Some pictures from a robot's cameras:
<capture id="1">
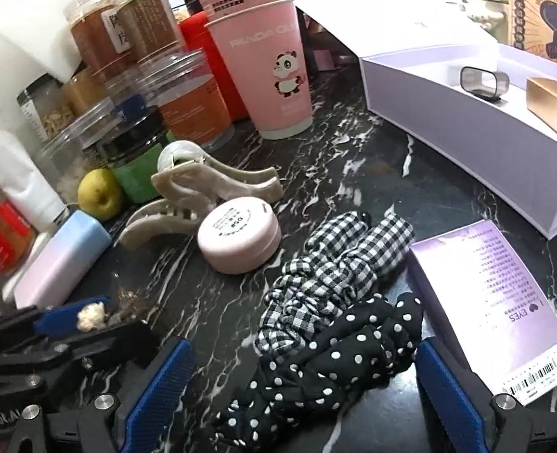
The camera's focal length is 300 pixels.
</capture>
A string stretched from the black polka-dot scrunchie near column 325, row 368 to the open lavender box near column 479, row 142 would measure 16.7 centimetres.
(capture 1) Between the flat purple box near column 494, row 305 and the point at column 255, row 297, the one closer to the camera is the flat purple box near column 494, row 305.
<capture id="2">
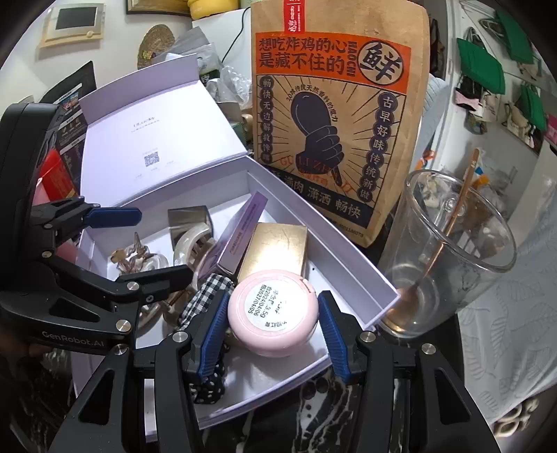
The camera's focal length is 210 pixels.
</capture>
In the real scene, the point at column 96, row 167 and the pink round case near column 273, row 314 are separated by 29.1 centimetres, point to point.
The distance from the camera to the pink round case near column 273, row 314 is 10.2 centimetres.
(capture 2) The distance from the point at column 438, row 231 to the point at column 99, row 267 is 29.8 centimetres.
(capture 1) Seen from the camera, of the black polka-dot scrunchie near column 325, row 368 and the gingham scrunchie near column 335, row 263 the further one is the gingham scrunchie.
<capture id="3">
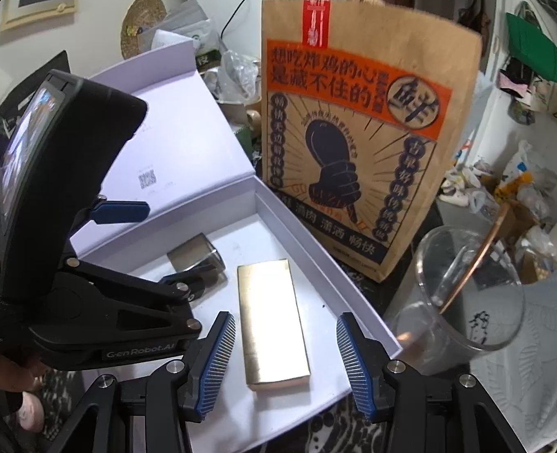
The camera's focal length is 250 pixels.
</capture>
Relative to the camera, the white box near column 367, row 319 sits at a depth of 16.6 centimetres.
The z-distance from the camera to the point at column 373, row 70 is 12.7 centimetres.
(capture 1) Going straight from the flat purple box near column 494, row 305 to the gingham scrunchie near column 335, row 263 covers 7.5 centimetres.
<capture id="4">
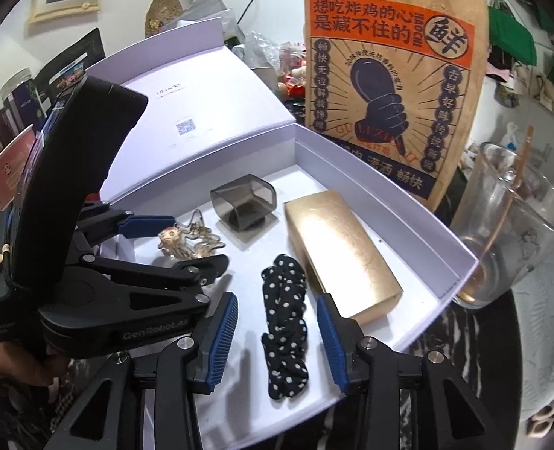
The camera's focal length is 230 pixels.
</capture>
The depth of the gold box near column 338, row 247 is 14.5 centimetres.
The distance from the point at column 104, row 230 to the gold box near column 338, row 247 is 16.5 centimetres.
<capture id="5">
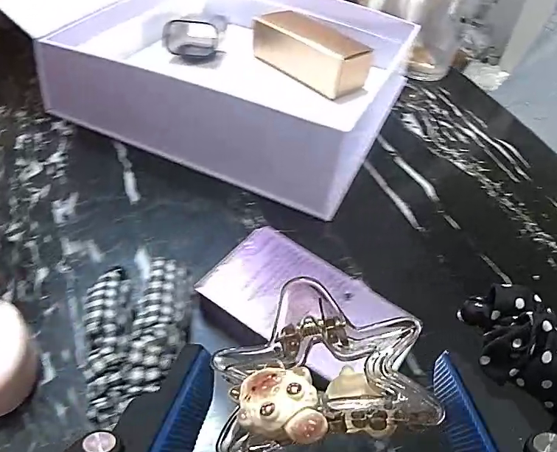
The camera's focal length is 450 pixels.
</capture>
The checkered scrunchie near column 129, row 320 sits 17.5 centimetres from the camera.
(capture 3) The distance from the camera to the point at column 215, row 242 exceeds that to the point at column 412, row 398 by 22.8 centimetres.
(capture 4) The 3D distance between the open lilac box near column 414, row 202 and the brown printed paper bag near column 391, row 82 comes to 10.1 centimetres.
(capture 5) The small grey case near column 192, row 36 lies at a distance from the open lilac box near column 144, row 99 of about 11.9 centimetres.
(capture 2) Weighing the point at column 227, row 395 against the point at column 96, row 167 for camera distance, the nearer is the point at column 227, row 395.
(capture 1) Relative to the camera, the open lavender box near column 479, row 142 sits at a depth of 15.5 centimetres.
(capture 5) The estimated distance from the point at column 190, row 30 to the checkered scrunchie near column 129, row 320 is 25.8 centimetres.
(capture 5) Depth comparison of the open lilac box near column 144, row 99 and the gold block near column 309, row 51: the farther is the gold block.
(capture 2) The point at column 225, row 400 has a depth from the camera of 11.8 centimetres.
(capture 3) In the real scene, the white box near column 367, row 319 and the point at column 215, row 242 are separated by 18.3 centimetres, point to point.
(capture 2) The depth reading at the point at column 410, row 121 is 11.3 centimetres.
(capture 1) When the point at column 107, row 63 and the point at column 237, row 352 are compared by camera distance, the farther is the point at column 107, row 63.
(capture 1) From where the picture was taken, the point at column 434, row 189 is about 17.7 centimetres away.
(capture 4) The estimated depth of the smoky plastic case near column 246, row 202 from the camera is 19.0 centimetres.
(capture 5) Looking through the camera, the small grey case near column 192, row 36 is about 34.4 centimetres away.
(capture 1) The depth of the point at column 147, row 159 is 25.1 centimetres.
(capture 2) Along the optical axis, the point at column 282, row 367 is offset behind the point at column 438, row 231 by 5.9 centimetres.
